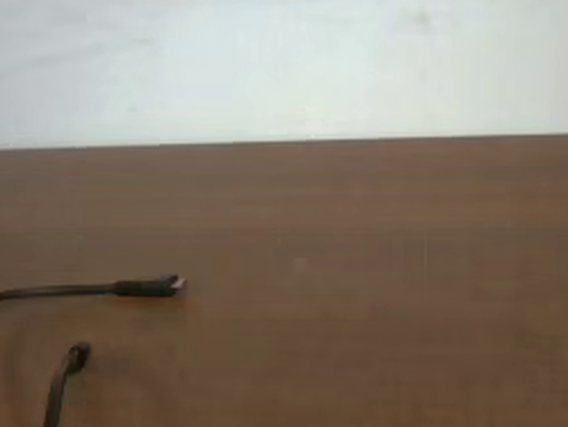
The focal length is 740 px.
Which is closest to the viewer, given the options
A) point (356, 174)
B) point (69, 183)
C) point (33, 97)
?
point (356, 174)

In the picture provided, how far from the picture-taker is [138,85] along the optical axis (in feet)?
2.226

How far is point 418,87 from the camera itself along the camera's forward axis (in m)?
0.612

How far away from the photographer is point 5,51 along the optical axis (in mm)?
696

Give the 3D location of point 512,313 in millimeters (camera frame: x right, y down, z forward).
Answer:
(127, 56, 398)

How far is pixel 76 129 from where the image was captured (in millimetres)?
716

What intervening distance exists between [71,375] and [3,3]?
1.288 feet

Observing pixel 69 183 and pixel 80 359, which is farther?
pixel 69 183

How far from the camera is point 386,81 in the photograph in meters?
0.616

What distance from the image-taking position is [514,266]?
43.8 cm

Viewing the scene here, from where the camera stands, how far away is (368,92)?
0.624 meters

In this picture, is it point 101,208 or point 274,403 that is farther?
point 101,208

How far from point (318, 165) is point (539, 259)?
0.223 metres

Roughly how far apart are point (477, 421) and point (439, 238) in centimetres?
17.0

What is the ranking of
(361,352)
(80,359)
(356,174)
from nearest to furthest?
(361,352) < (80,359) < (356,174)

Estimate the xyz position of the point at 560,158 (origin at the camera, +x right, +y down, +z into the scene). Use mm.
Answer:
(217, -43, 559)

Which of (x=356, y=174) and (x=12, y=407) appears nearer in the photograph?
(x=12, y=407)

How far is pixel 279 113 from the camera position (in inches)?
25.77

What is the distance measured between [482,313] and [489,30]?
0.884 feet

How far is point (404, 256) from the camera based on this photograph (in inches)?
18.45

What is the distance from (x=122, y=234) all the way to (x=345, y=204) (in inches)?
6.44

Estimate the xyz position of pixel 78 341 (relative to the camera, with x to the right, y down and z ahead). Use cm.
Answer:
(-11.7, 7.5, 44.6)

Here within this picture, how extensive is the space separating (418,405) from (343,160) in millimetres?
297
